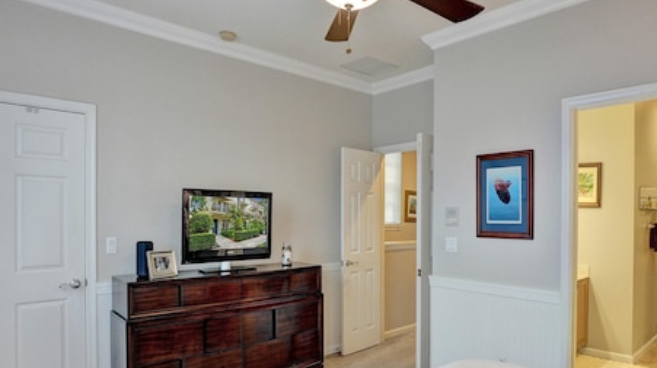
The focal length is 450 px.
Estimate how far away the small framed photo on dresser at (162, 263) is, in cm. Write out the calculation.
Opposite edges: (147, 265), (177, 265)
Actual span ≈ 21.7 cm
Span in the image = 177 - 147 = 30 px
Depth = focal length * actual span / span in the image = 450 * 21.7 / 30 = 325.5 cm
